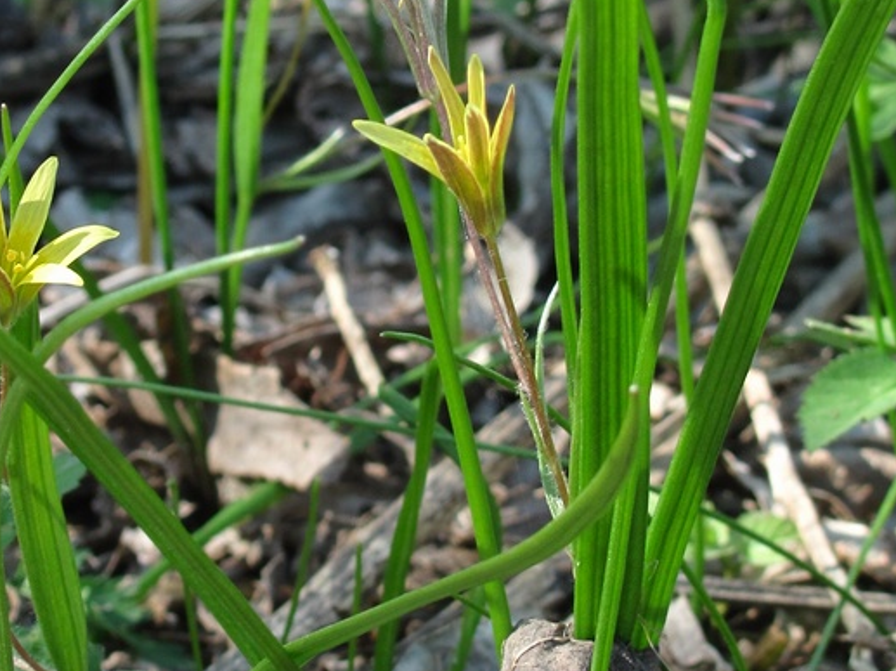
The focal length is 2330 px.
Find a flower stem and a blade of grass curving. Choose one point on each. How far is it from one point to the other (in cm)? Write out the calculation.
Flower stem: pixel (520, 366), depth: about 25.7 cm
Blade of grass curving: pixel (598, 312), depth: about 25.1 cm
Offset across the image: about 1.0 cm
Depth offset = 25.7 - 25.1 = 0.6 cm
Straight-line distance = sqrt(offset across the image^2 + depth offset^2) = sqrt(1.0^2 + 0.6^2) = 1.2 cm
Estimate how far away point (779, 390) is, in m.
0.44
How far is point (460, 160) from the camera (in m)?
0.25
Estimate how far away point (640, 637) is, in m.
0.27
